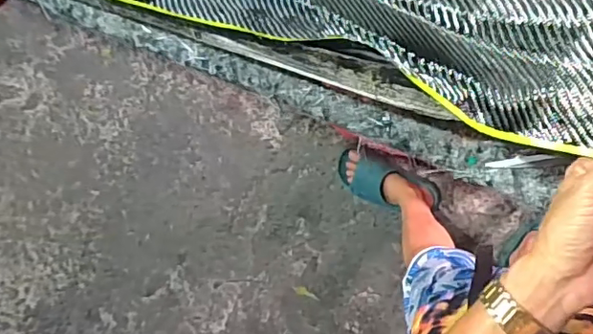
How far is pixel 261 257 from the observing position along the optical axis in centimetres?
152.3

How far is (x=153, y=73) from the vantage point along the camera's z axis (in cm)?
153.8

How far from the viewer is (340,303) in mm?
1477

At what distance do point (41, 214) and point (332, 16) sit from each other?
1413mm

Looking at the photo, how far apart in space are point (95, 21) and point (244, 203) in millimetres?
889

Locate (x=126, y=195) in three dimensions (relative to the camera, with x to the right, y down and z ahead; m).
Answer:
(-0.433, 0.071, 1.594)

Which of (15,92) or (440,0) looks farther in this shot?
(15,92)

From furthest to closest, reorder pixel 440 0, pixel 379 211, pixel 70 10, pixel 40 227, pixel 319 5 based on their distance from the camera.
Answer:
pixel 40 227 > pixel 379 211 > pixel 70 10 > pixel 319 5 > pixel 440 0

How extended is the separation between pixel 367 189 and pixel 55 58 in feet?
2.94

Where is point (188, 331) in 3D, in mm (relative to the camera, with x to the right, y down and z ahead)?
(-270, 434, 1594)

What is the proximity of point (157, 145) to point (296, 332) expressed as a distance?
2.020ft

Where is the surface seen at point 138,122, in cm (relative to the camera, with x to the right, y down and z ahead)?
(-40.6, -12.2, 158.3)

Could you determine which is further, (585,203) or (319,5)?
(319,5)

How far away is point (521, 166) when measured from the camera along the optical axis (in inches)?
20.98

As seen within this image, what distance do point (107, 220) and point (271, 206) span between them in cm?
45.8

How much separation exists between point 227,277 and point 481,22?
4.123ft

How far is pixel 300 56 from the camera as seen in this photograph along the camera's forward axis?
1.707ft

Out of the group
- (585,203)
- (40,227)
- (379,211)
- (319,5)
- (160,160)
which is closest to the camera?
(585,203)

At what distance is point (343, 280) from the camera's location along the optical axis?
1.47m

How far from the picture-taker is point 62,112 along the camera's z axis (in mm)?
1629

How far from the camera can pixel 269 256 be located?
150.3 centimetres

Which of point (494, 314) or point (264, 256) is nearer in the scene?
point (494, 314)

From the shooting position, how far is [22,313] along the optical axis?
5.810 feet
